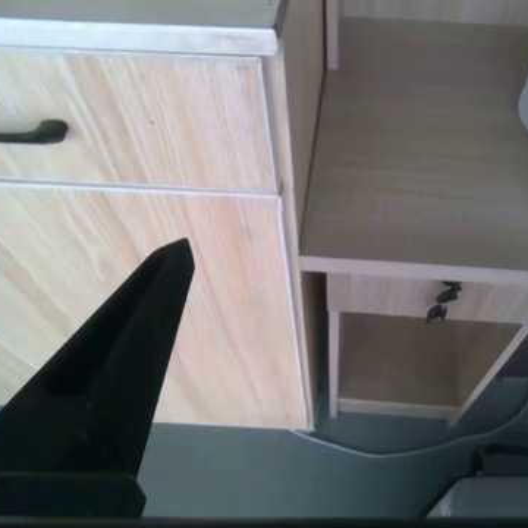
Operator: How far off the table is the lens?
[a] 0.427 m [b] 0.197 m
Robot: a
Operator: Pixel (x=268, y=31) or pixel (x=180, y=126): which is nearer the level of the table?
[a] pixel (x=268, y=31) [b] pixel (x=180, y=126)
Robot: b
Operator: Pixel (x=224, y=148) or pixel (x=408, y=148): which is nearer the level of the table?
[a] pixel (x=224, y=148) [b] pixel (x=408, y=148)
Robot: b
